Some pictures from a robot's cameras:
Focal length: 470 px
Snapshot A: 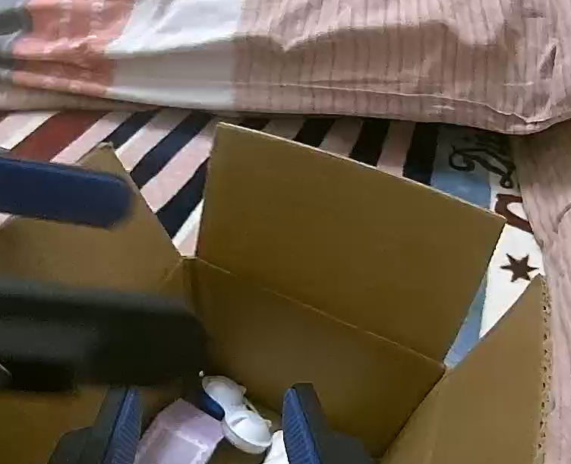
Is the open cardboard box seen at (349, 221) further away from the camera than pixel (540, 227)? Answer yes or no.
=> No
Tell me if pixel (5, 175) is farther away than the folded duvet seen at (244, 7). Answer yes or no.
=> No
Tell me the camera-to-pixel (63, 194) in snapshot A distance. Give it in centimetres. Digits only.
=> 13.6
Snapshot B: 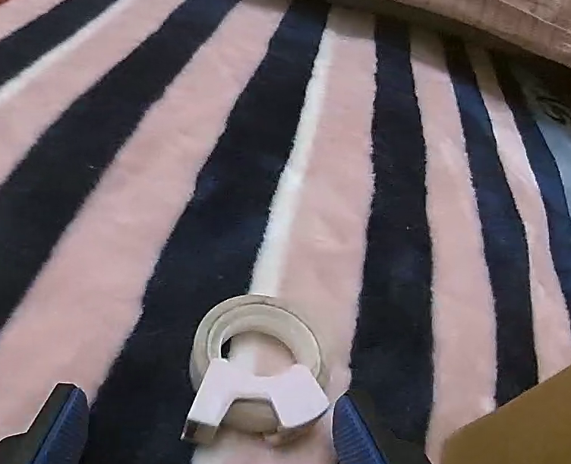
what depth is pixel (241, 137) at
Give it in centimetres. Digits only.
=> 20.4
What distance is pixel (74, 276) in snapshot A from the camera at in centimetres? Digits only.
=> 16.9
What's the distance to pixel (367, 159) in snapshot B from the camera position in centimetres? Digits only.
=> 22.5
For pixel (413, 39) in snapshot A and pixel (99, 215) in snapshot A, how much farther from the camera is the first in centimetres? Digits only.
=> 27.4
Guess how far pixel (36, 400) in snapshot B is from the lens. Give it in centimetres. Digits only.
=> 10.7
